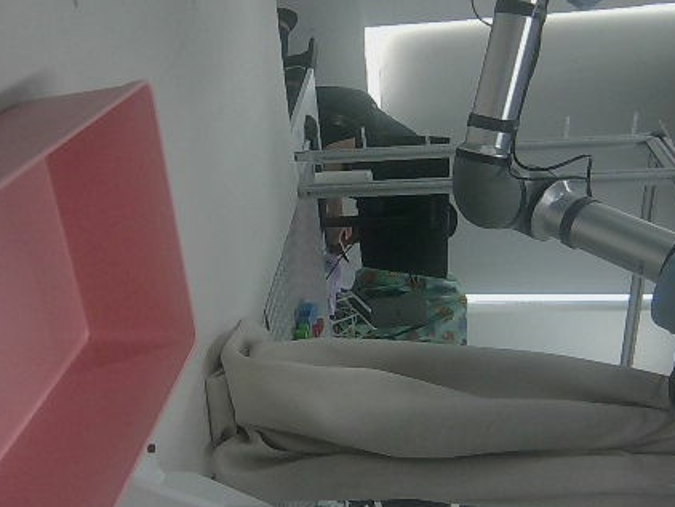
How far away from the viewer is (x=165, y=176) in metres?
0.588

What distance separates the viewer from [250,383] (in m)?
0.990

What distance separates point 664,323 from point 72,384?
783 millimetres

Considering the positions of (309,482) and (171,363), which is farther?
(309,482)

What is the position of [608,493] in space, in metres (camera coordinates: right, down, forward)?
(0.349, 0.310, 0.978)

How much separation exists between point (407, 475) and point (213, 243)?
42.4 cm

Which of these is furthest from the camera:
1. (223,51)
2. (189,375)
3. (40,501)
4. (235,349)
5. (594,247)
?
(594,247)

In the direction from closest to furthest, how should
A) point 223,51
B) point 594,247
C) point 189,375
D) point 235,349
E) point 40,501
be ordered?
point 40,501 < point 189,375 < point 235,349 < point 223,51 < point 594,247

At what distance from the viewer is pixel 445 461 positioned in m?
1.011

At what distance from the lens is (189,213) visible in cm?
96.7

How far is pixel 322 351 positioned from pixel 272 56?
73.8 cm

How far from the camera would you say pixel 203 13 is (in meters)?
1.056

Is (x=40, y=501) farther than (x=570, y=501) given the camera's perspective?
No

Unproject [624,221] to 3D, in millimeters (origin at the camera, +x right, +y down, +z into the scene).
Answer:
(459, -51, 1216)

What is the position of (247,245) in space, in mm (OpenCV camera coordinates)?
(-158, -14, 1278)

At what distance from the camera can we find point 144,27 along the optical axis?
82.3 cm

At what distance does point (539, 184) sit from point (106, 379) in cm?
90.0

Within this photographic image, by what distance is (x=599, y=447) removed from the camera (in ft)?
3.374

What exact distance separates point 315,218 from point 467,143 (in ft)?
2.961

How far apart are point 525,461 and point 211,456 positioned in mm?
430

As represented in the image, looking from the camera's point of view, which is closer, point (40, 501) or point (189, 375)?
point (40, 501)

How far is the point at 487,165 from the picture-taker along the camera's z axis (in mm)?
1249

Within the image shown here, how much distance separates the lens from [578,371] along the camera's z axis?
3.519ft
